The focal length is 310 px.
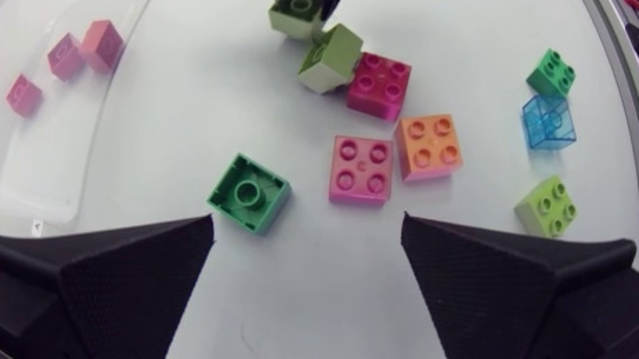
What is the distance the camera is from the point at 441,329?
0.269 feet

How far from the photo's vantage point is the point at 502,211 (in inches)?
6.77

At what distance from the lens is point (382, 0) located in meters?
0.21

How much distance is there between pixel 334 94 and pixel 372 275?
11.2 centimetres

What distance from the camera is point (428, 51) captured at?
0.20 m

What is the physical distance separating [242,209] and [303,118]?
0.07 m

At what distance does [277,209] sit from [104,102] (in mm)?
164

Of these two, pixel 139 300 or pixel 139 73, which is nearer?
pixel 139 300

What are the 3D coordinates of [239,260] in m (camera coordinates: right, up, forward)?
(-0.044, -0.046, 0.170)

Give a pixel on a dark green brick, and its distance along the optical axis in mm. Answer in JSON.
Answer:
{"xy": [246, 191], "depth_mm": 164}

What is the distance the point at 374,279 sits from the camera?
16.6 centimetres

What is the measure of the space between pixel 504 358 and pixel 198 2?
28.6 cm

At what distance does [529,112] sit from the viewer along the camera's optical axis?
6.90 inches

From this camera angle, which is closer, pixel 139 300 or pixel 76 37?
pixel 139 300

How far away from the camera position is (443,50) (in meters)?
0.20

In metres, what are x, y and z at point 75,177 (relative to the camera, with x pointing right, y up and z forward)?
(-0.181, -0.004, 0.182)

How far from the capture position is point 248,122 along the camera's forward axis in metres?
0.19
